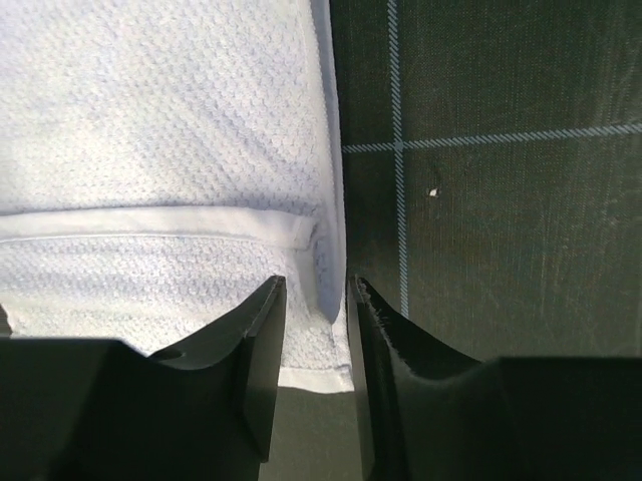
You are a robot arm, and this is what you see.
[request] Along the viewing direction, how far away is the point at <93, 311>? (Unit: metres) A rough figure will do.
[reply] 0.23 m.
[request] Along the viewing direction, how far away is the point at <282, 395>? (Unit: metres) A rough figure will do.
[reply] 0.22 m.
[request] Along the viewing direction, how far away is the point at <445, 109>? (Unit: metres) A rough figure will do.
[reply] 0.15 m.
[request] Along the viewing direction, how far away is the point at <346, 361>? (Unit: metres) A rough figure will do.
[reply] 0.19 m.
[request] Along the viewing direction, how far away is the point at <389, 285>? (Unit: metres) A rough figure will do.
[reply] 0.18 m.
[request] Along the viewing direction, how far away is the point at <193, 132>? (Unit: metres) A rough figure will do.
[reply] 0.17 m.
